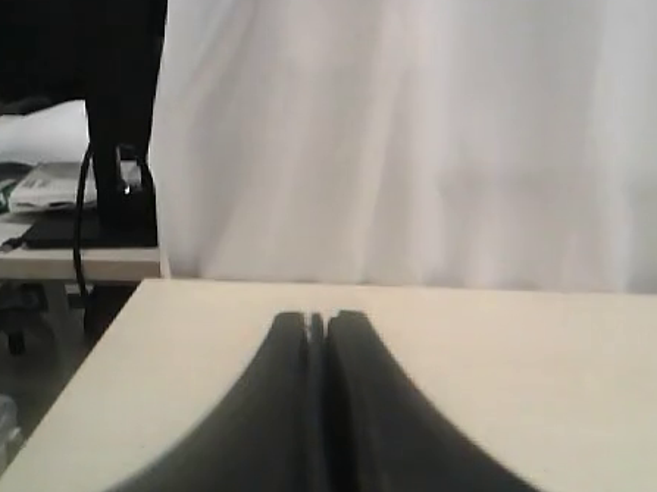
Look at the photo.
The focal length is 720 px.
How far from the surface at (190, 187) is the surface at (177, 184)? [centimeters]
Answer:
0.9cm
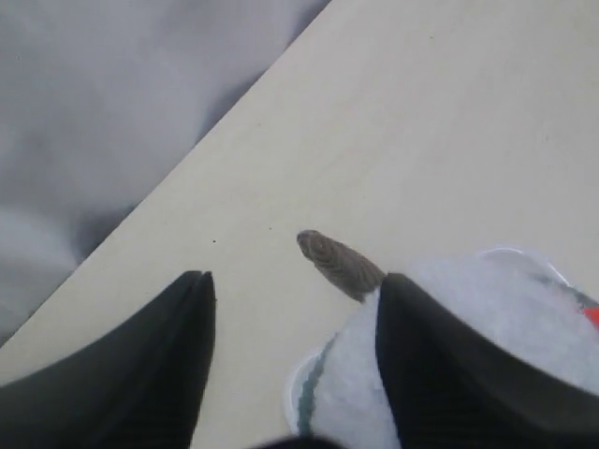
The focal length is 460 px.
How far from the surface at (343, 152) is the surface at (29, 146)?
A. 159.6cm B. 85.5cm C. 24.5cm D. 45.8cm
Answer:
C
